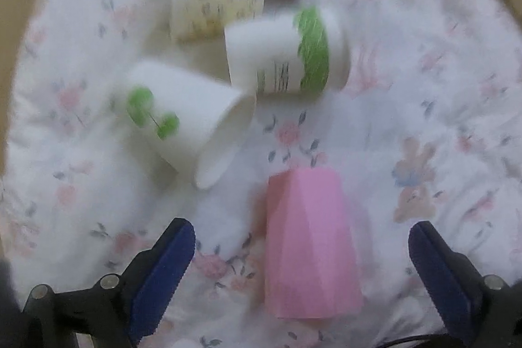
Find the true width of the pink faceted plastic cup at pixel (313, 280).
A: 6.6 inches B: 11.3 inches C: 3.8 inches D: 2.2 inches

D

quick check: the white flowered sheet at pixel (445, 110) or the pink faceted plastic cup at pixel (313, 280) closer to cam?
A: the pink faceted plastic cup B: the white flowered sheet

A

